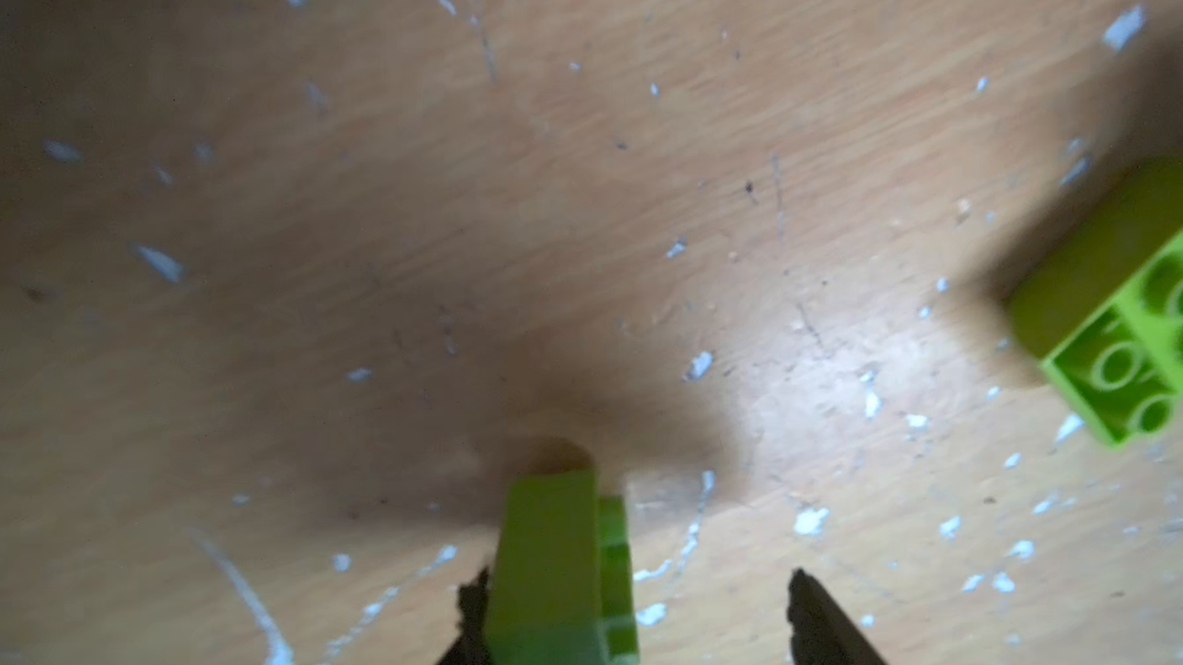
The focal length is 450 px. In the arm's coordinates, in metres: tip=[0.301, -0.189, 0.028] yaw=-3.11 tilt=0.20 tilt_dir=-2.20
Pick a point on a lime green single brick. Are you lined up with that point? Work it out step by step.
Lime green single brick: at (548, 598)
Where the gripper would land: (640, 534)
Error right in the image: about -0.018 m
Error up in the image: about 0.017 m (measured parallel to the ground, though from here the point appears below the landing spot)
Image right, in the arm's axes = (cos(yaw), sin(yaw)) = (cos(-3.11), sin(-3.11)) = (-1.000, -0.032)
Image up, in the arm's axes = (-sin(yaw), cos(yaw)) = (0.032, -1.000)
Move = error right * image right + error up * image up = -0.018 * (-1.000, -0.032) + 0.017 * (0.032, -1.000) = (0.019, -0.016) m
Target = tip + move = (0.301, -0.189) + (0.019, -0.016) = (0.320, -0.205) m
Distance to move = sqrt(0.019^2 + (-0.016)^2) = 0.025 m
Lined up (within 0.02 m)? 0.025 >= 0.02, so no
